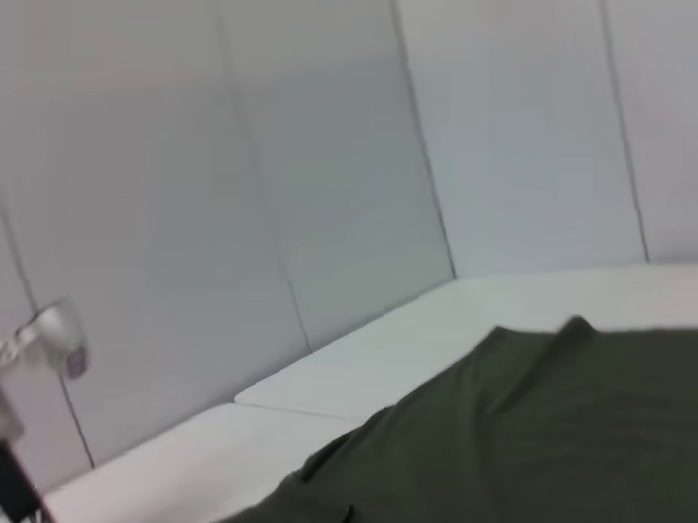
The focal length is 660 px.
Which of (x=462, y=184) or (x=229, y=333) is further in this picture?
(x=462, y=184)

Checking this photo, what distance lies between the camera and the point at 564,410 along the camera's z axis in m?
0.638

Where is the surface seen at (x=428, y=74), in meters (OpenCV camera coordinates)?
(0.143, -0.371, 1.301)

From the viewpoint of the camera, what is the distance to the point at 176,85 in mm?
1016

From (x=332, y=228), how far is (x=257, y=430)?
45.5 cm

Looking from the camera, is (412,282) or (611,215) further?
(412,282)

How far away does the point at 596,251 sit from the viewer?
3.775 feet

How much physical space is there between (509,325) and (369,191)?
16.68 inches

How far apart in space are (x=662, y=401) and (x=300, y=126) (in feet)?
2.519

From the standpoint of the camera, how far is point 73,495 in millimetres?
829

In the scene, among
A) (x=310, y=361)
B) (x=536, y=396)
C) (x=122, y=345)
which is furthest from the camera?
(x=310, y=361)

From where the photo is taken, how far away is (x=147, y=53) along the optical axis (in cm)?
98.9

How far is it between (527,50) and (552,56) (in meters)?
0.049

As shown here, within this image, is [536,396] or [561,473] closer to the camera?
[561,473]

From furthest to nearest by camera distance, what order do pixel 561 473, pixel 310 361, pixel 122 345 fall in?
pixel 310 361, pixel 122 345, pixel 561 473

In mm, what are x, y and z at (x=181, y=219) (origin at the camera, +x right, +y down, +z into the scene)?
(-266, -67, 1014)

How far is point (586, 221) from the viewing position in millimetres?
1147

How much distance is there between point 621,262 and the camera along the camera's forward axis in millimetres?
1124

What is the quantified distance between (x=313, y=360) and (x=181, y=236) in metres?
0.293

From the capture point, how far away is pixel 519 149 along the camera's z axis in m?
1.198

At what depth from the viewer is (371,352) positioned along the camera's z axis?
3.406ft

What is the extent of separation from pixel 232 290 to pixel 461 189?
521 millimetres

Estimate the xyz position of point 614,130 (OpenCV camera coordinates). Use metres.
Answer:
(0.414, -0.213, 1.064)
